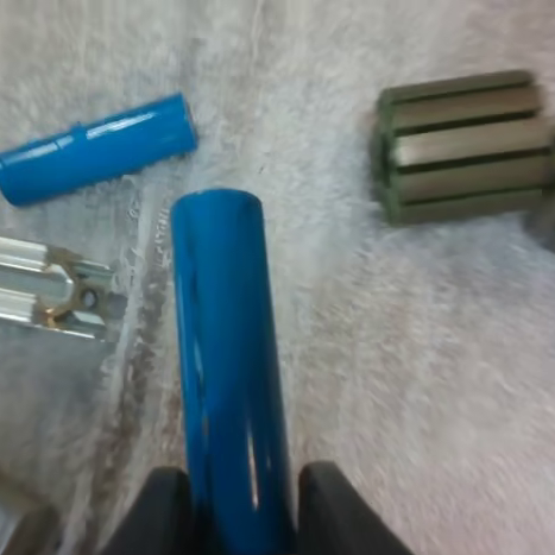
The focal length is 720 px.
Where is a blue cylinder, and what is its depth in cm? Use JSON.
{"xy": [238, 462], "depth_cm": 9.9}
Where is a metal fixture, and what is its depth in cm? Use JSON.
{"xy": [462, 149], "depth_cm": 19.6}
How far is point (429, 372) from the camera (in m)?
0.224
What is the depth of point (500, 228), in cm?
22.7
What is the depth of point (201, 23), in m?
0.245
